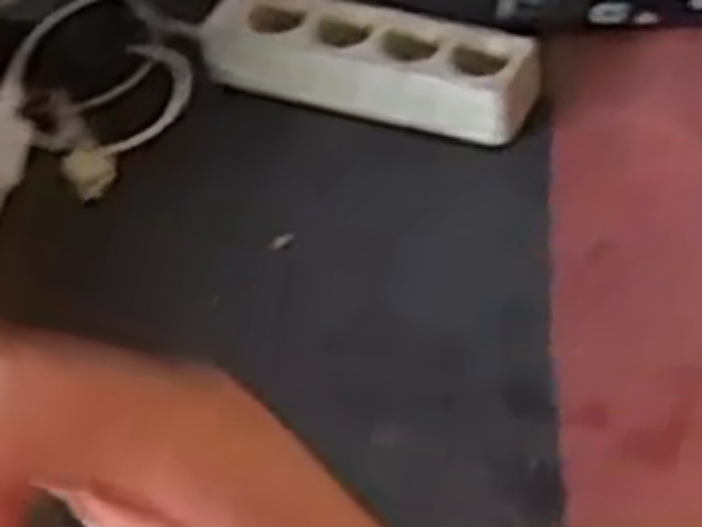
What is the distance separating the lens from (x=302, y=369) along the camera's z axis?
2.662 feet

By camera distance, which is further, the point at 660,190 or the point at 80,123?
the point at 80,123

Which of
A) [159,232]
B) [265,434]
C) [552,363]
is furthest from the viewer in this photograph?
[159,232]

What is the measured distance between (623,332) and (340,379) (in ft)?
0.494

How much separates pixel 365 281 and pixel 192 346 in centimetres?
9.7

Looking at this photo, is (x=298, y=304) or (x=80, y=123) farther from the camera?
(x=80, y=123)

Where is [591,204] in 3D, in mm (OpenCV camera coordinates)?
(132, -32, 826)

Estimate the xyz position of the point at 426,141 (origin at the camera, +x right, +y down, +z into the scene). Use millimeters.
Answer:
(44, -71, 878)

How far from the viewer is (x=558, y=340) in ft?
2.527

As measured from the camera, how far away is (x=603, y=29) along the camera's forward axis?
0.926 metres

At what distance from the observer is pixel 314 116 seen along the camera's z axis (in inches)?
35.63

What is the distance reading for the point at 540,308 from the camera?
0.784 m

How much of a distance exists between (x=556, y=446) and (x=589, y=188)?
0.558ft

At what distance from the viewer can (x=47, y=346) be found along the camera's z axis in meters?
0.273

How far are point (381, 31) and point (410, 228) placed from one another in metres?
0.136

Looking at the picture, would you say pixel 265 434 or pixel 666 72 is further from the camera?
pixel 666 72

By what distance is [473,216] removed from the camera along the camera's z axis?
2.711ft

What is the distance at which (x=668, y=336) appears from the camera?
77.2 centimetres

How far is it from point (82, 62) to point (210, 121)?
102 mm

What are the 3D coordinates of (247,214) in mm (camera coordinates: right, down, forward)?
(-57, -27, 849)

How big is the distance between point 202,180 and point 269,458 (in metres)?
0.608

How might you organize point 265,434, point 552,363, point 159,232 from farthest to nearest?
point 159,232, point 552,363, point 265,434

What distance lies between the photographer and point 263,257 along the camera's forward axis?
0.834 m
